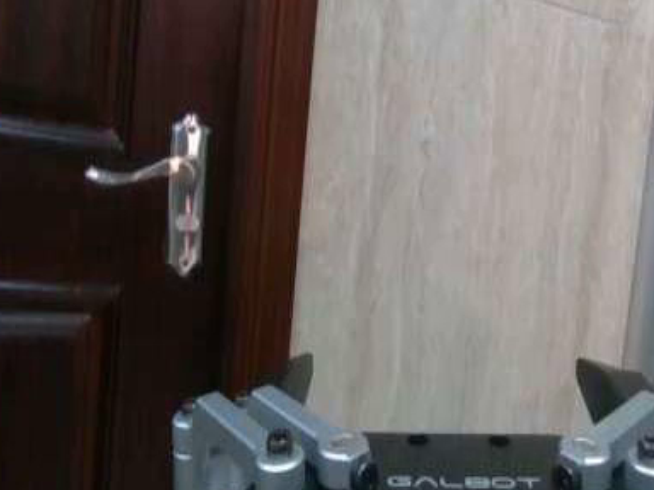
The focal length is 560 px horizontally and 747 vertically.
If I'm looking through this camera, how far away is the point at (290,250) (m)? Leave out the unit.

0.657

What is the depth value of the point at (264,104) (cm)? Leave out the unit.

63.1

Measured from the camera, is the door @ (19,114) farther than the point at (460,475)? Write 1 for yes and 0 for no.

1

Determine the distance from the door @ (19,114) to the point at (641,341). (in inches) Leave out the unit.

33.3

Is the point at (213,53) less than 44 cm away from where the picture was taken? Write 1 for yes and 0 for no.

0

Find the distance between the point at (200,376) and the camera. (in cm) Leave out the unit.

77.7

